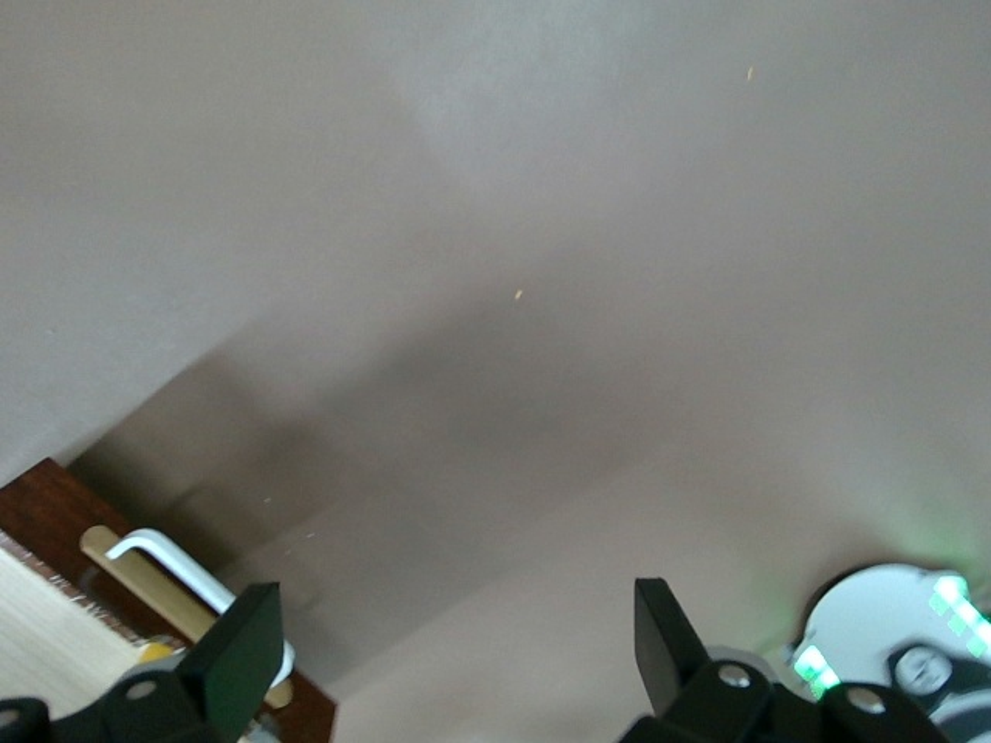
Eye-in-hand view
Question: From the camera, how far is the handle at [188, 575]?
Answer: Approximately 44.2cm.

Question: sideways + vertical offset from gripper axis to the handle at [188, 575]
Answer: Left 21.8cm and down 12.1cm.

